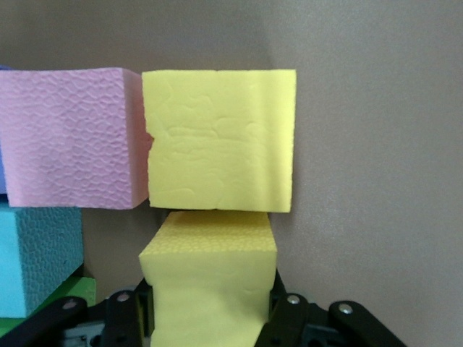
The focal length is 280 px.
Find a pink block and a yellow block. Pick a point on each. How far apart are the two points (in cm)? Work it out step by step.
Pink block: pixel (72, 137), depth ≈ 11.8 cm
Yellow block: pixel (209, 282), depth ≈ 12.0 cm
Offset in the image plane ≈ 8.5 cm
Depth offset = 12.0 − 11.8 = 0.2 cm
Straight-line distance = √(offset in the image plane² + depth offset²) = √(8.5² + 0.2²) = 8.5 cm
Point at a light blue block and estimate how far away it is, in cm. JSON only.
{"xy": [35, 256], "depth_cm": 14.9}
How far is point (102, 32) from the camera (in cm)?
16.7
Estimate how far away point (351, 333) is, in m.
0.096
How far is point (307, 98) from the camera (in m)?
0.164
